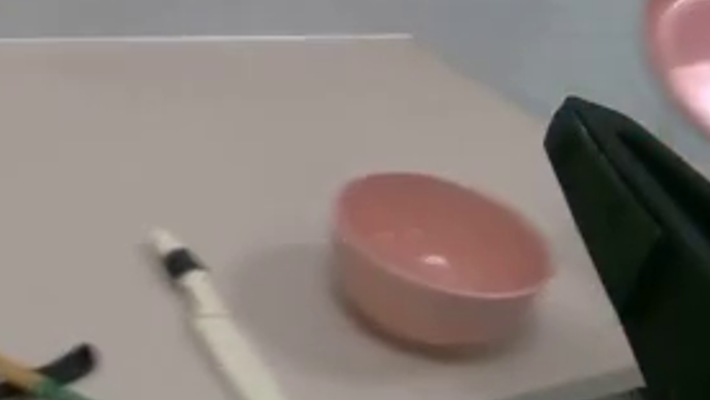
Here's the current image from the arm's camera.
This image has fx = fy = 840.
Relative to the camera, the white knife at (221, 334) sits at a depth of 52.1 cm.
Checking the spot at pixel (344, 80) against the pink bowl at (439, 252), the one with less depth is the pink bowl at (439, 252).
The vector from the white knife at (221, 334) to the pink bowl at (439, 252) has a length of 19.5 cm.
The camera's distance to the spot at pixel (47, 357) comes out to 47.0 cm.
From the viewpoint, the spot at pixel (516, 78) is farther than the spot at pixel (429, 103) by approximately 34.1 cm.
